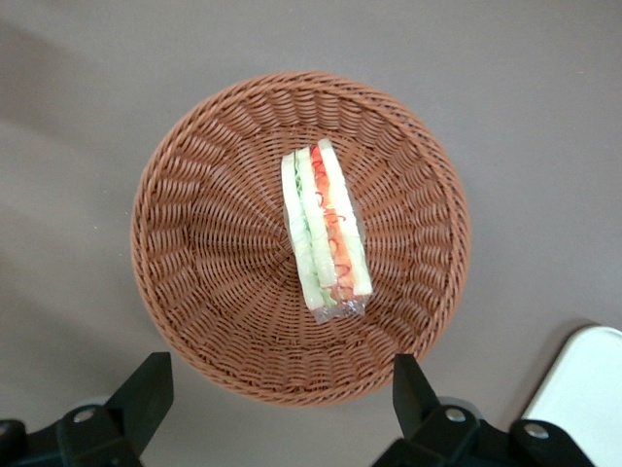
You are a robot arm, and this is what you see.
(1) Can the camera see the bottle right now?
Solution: Nope.
(2) How far is it from the fingertips to the basket @ [214, 292]? No need to be exact. Reply in plain English. If something is missing from the image, reply 'can't see it'.
Solution: It's 0.23 m.
(3) Distance from the jaw tips to the sandwich along the approach axis? No need to be exact. Reply in plain English. If something is missing from the image, reply 'can't see it'.
Solution: Close to 0.11 m.
